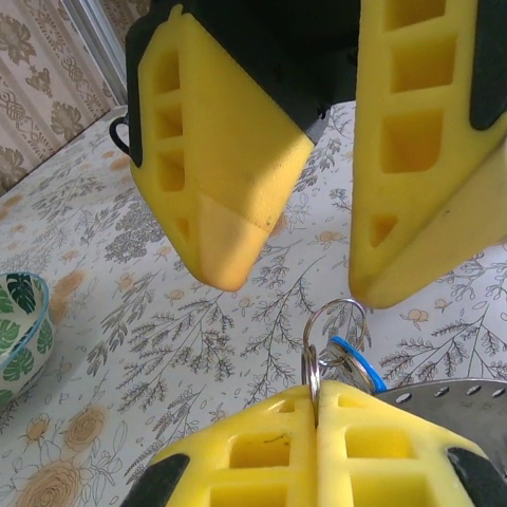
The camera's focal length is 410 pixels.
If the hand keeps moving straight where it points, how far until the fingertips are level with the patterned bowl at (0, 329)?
21.0 cm.
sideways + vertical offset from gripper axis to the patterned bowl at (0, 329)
26.3 cm left / 13.4 cm down.
